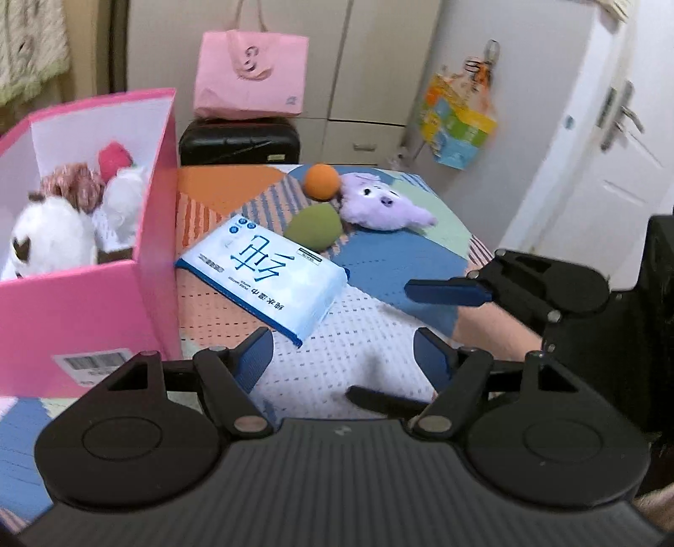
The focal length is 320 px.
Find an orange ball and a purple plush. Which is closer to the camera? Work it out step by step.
Orange ball: pixel (321, 181), depth ~ 34.1 cm
Purple plush: pixel (370, 204), depth ~ 30.8 cm
Comparison: 30.8 < 34.1
Closer: purple plush
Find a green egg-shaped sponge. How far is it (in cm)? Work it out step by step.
Location: (314, 228)
Edges: (299, 244), (334, 209)
Apparent size = sqrt((334 - 299)**2 + (244 - 209)**2) = 49 px
Real size ~ 4.4 cm
Distance = focal length * real size / apparent size = 320 * 4.4 / 49 = 28.7 cm
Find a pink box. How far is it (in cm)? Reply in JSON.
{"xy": [106, 312], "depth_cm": 10.5}
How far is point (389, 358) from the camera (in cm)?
22.0
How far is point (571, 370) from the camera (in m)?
0.111
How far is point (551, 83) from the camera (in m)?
0.550
